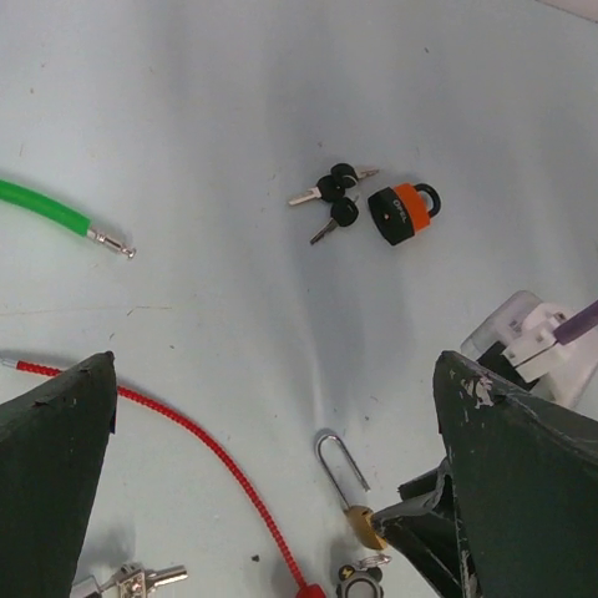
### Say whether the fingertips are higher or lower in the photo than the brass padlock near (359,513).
Higher.

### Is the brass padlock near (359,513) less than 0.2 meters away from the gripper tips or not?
No.

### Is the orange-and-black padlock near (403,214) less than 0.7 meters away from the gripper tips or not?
Yes.

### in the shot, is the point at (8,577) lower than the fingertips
Yes.

